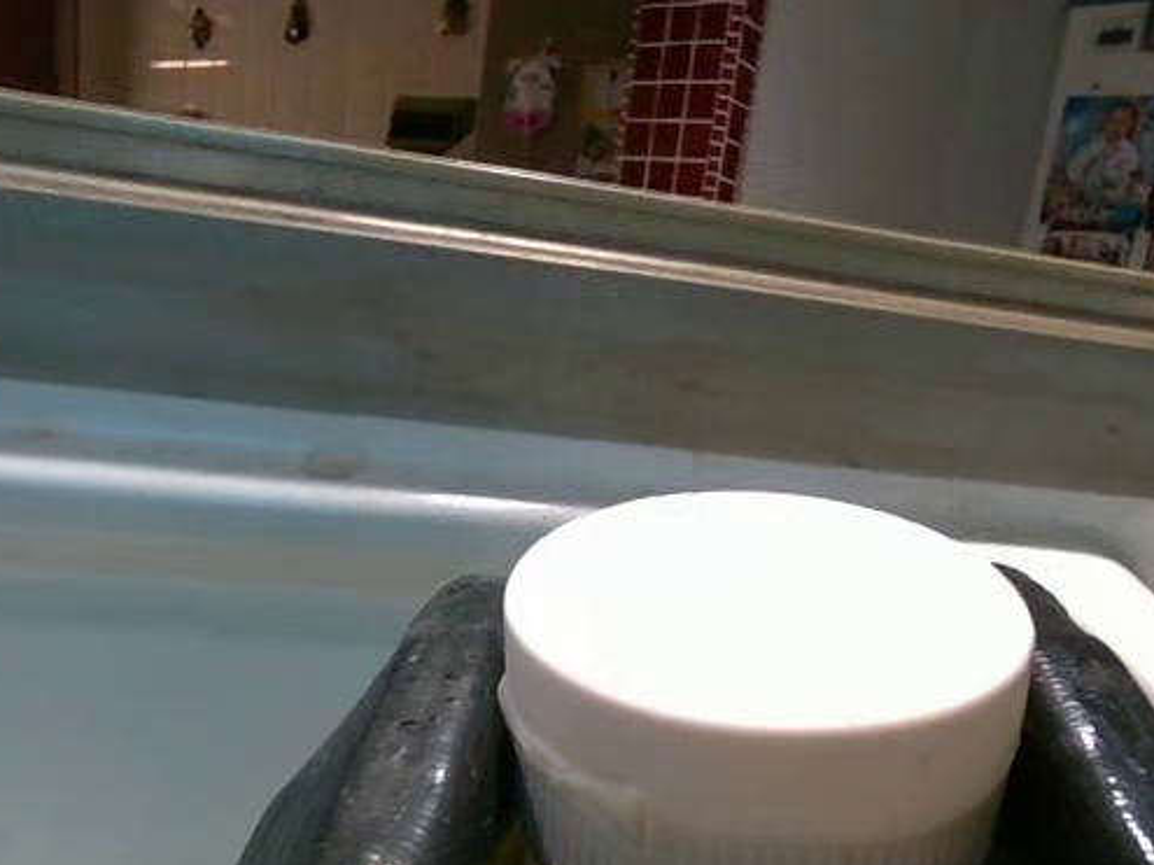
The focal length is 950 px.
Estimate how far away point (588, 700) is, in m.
0.06
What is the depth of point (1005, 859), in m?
0.07
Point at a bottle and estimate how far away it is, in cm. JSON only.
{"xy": [761, 688], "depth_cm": 5.9}
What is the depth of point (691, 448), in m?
0.17
